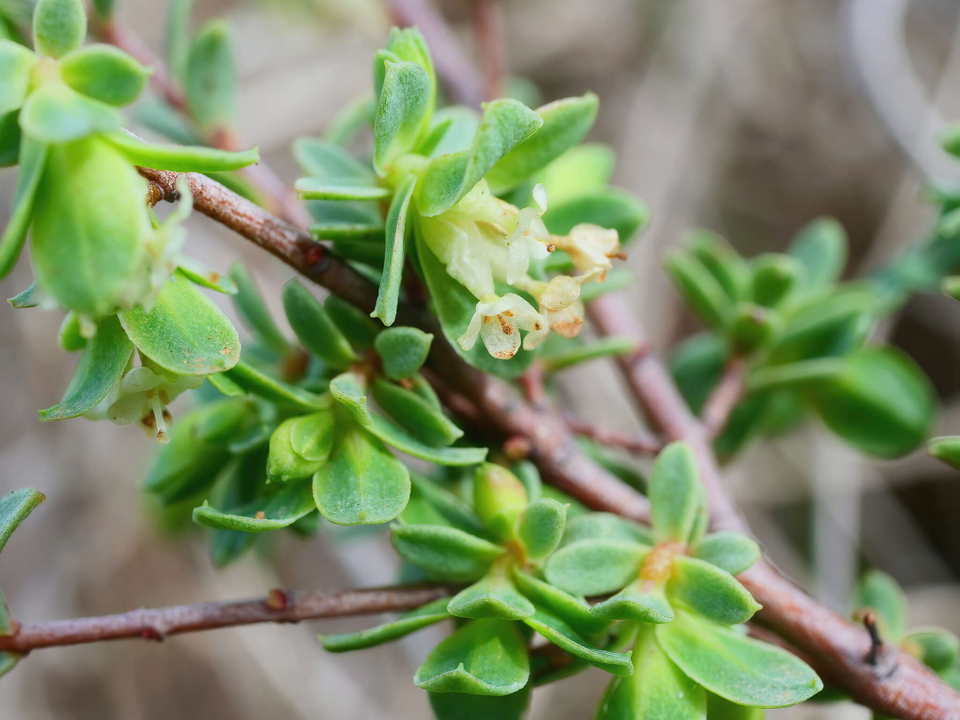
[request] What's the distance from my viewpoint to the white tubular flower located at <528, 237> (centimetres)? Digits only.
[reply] 7.7
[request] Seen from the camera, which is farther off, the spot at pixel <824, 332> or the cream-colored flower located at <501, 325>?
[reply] spot at pixel <824, 332>
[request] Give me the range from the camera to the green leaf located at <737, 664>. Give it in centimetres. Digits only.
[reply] 7.7
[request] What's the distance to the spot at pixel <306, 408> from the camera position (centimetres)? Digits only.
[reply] 8.1
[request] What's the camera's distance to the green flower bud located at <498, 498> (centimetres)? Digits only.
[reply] 8.2
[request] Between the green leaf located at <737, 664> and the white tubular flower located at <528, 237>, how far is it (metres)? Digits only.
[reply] 0.032
